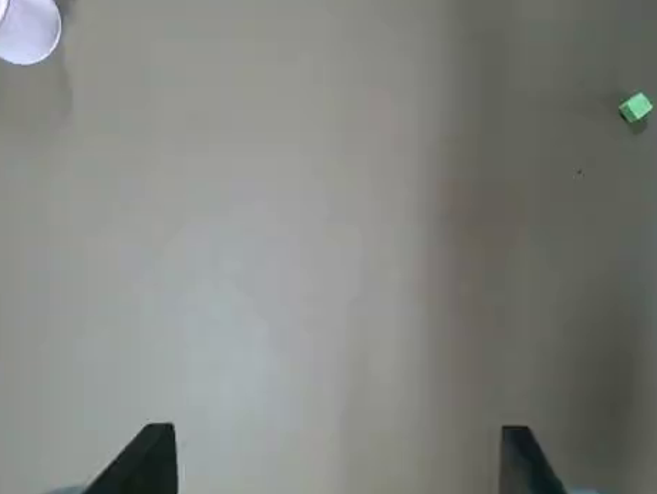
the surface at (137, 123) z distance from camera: 61 centimetres
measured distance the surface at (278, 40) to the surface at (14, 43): 26 centimetres
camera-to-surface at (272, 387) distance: 62 centimetres
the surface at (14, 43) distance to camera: 57 centimetres
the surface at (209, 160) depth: 61 centimetres
